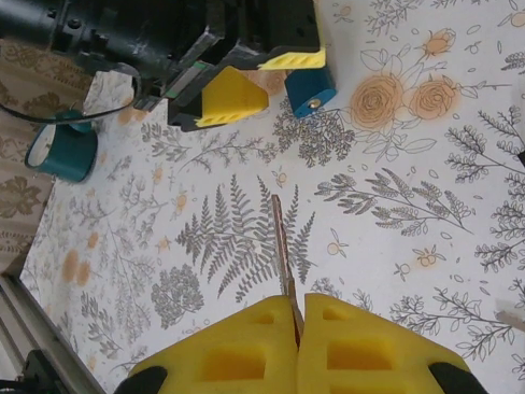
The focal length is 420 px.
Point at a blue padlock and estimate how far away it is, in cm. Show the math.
Location: (311, 88)
Endpoints: (288, 97), (333, 83)
Size in pixels = √((333 - 288)² + (97 - 83)²) = 47 px
True size ≈ 3.7 cm
Depth = focal length × true size / size in pixels = 420 × 3.7 / 47 = 33.1 cm
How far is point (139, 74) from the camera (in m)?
0.230
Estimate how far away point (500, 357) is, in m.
0.201
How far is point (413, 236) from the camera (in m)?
0.246
